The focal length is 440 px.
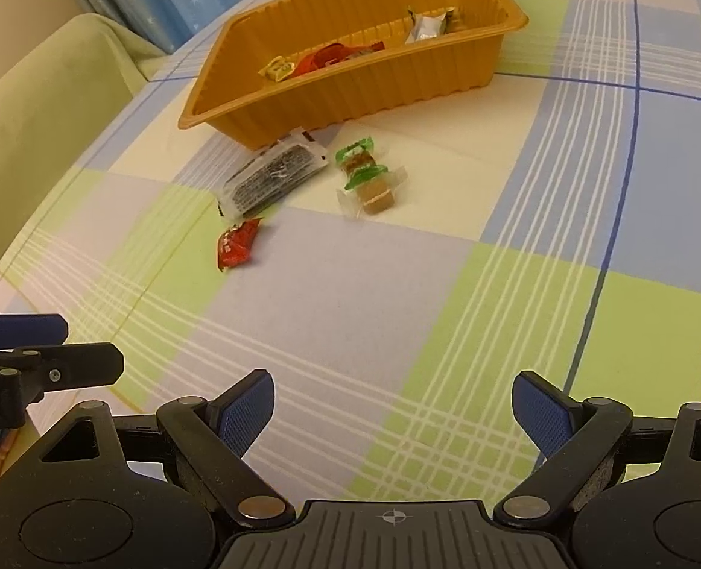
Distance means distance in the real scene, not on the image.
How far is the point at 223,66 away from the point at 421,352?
1.103 feet

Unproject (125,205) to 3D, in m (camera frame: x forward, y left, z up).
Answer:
(0.410, 0.228, 0.077)

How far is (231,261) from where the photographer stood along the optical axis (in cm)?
29.8

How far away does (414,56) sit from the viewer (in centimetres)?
28.6

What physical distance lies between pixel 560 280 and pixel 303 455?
15.9 cm

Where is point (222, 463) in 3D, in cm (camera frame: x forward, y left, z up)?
(7.1, 2.2, -3.1)

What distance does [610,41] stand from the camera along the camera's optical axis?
307mm

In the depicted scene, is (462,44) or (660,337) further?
(462,44)

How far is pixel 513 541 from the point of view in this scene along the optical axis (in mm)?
49

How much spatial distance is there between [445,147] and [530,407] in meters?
0.224

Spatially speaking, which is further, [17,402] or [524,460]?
[524,460]

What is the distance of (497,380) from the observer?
0.200 m

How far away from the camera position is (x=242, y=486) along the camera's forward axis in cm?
6.5

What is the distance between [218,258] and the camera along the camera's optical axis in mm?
298

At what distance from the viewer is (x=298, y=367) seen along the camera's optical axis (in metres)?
0.243

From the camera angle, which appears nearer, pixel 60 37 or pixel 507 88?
pixel 507 88

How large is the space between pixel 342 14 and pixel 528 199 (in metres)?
0.314

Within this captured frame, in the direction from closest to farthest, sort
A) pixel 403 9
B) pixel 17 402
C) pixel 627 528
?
1. pixel 627 528
2. pixel 17 402
3. pixel 403 9

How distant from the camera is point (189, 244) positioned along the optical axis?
13.21 inches

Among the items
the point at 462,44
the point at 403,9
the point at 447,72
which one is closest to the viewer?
the point at 462,44

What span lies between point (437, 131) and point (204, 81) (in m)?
0.210

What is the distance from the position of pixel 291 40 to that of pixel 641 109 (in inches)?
14.24

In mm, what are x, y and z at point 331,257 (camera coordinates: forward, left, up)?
(278, 12, 17)
